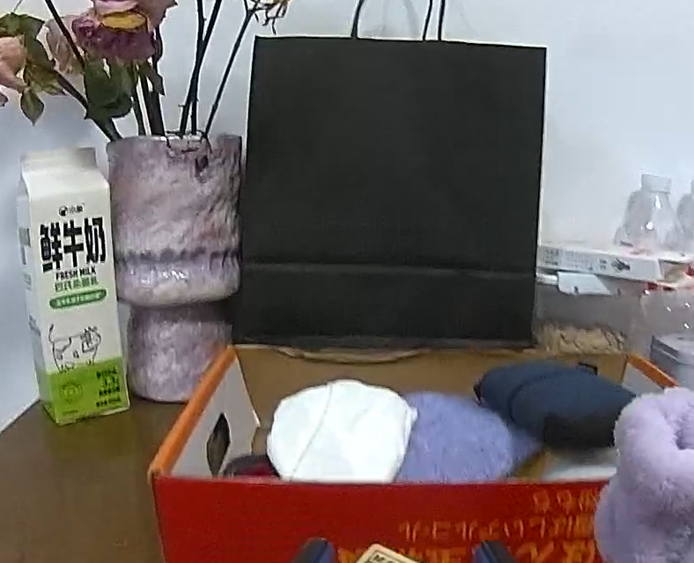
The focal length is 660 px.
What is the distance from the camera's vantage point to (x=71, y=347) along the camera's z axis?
53.2cm

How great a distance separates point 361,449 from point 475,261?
0.807 feet

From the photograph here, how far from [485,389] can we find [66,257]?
35.5 cm

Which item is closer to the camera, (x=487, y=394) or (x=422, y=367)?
(x=487, y=394)

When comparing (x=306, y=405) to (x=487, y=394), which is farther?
(x=487, y=394)

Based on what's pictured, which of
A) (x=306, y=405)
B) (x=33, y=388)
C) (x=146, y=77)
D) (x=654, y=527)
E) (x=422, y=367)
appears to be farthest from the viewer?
(x=33, y=388)

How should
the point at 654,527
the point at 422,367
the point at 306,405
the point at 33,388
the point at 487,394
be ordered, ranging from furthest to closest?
the point at 33,388, the point at 422,367, the point at 487,394, the point at 306,405, the point at 654,527

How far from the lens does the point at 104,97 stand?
1.771 ft

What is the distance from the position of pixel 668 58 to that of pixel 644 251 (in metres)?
0.25

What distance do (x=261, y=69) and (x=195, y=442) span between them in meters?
0.33

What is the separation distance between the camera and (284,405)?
0.39m

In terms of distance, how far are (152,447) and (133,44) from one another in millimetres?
315

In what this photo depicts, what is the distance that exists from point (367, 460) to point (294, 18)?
47.2 centimetres

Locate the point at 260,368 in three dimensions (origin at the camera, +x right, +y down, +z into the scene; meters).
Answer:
(-0.069, 0.067, 0.513)

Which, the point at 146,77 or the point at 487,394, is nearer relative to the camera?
the point at 487,394

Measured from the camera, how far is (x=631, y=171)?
26.19 inches

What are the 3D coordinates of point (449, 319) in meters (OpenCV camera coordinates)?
(0.090, 0.033, 0.574)

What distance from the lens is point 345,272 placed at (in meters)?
0.57

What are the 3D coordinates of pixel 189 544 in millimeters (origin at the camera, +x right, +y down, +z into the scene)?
(-78, 124, 293)

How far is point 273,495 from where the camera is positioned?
0.938 feet

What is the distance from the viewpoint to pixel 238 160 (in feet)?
1.92

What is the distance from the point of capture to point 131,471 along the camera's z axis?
44.8cm

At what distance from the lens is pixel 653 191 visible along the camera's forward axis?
63.5 centimetres
